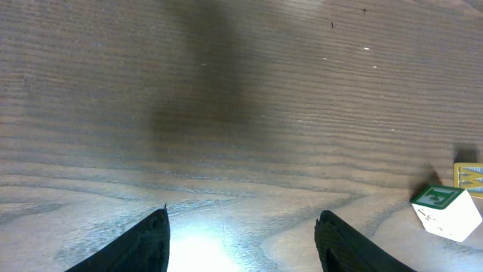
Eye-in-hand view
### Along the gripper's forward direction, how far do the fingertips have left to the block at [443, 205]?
79 mm

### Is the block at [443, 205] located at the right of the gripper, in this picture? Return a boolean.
True

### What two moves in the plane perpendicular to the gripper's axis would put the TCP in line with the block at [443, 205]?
Right by 160 mm, down by 62 mm

